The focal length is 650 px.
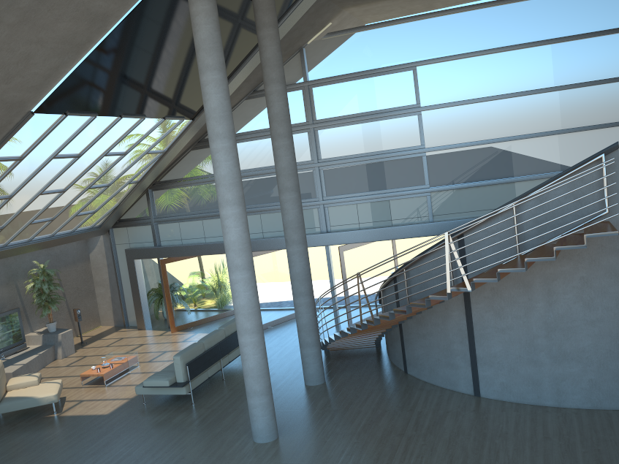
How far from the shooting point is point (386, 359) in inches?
491

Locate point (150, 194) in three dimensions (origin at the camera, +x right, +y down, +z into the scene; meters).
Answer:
(-4.24, -0.99, 17.16)

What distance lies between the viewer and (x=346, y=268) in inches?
584

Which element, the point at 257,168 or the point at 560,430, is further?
the point at 257,168

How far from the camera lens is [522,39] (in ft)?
45.1

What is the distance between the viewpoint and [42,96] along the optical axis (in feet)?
31.5

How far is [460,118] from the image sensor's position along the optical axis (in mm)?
14122

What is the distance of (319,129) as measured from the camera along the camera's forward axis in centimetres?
1496

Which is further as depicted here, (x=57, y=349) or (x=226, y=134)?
(x=57, y=349)

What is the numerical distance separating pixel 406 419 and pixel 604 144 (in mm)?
7805

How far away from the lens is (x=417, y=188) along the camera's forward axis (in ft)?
47.6

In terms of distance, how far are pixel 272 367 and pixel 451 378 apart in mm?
3895

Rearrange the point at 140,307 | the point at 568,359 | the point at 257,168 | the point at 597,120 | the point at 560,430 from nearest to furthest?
the point at 560,430
the point at 568,359
the point at 597,120
the point at 257,168
the point at 140,307

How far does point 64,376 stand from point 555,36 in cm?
1274

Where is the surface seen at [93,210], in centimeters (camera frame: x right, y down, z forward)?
(-536, -53, 1597)

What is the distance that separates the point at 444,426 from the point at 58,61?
294 inches

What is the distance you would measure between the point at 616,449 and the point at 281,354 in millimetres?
7241

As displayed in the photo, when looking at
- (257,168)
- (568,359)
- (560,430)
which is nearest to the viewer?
(560,430)

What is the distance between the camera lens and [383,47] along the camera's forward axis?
14326 millimetres

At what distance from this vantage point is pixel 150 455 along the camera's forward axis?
9.37 m

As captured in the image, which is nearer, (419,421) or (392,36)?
(419,421)

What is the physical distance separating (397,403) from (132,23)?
22.9 ft

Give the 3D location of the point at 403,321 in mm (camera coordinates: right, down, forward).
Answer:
(1612, 1540, 11123)
